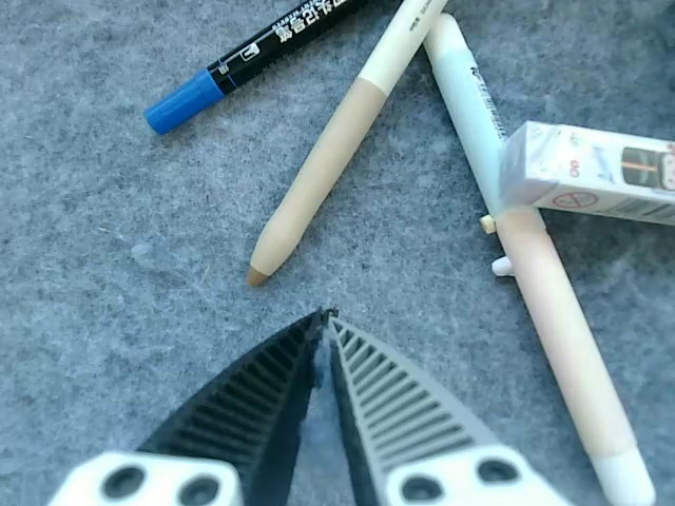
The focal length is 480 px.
The z-distance from the camera to the spot at (547, 35) is 0.15m.
The z-distance from the camera to the spot at (618, 415) is 0.12m.
The z-distance from the camera to the spot at (135, 193) is 0.16m.
The z-distance from the camera to the spot at (253, 43) is 0.15m.
The z-distance from the camera to the spot at (17, 355) is 0.15m.
The z-distance from the camera to the spot at (402, 255) is 0.15m.
